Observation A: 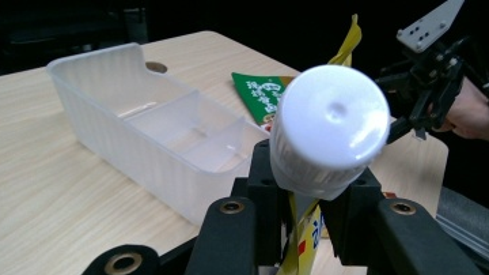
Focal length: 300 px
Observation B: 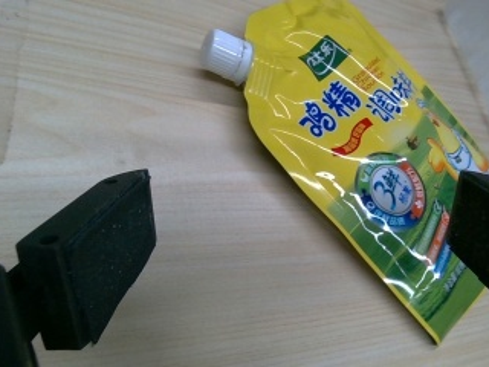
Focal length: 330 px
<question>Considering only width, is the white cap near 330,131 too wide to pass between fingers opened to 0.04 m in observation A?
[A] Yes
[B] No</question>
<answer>B</answer>
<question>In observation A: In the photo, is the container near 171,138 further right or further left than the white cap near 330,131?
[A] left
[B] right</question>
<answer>A</answer>
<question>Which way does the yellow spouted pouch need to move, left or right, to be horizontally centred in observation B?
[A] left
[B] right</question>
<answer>A</answer>
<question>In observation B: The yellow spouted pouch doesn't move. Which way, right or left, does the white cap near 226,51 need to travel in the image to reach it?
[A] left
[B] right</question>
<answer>B</answer>
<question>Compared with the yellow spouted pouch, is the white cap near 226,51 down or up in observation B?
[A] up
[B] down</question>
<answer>A</answer>
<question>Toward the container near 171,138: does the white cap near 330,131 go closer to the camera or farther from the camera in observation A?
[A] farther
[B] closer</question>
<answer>A</answer>
